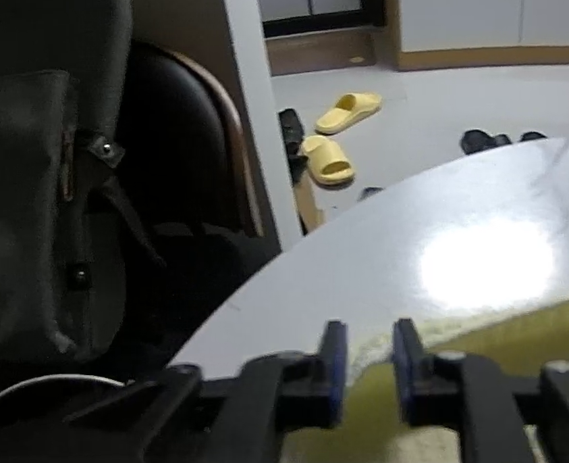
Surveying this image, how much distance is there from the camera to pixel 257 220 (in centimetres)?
49.5

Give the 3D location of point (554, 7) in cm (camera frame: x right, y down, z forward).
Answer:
(101.4, -87.2, 157.3)

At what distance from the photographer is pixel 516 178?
0.847 feet

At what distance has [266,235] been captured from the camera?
31.09 inches

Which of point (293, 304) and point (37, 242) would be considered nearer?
point (293, 304)

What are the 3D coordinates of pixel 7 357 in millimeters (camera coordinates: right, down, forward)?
(-267, 118, 411)

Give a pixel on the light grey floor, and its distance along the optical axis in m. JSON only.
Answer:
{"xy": [473, 95], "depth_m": 1.656}

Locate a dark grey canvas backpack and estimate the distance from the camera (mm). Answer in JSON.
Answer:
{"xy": [7, 170], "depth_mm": 408}

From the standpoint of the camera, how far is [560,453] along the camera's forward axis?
0.07 meters

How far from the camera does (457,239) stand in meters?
0.23

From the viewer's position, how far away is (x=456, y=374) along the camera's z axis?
10.0cm

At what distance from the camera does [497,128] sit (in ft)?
4.88

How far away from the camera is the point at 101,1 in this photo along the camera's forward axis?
43.0 cm

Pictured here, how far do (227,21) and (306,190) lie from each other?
72.9 centimetres

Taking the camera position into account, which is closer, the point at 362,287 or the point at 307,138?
the point at 362,287

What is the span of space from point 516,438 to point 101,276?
0.44m

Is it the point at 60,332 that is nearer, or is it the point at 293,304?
the point at 293,304

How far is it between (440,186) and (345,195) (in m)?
1.11

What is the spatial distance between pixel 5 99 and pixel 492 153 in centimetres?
42.2
